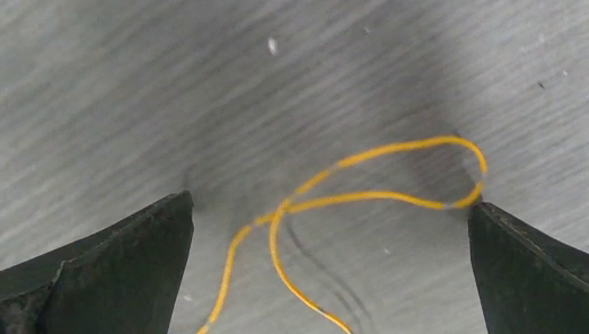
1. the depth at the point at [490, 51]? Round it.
About 13 centimetres
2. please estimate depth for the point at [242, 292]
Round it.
About 17 centimetres
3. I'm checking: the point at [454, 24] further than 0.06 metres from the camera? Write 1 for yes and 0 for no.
1
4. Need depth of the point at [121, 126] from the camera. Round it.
About 15 centimetres
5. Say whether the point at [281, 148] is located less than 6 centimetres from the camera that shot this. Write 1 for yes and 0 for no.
0
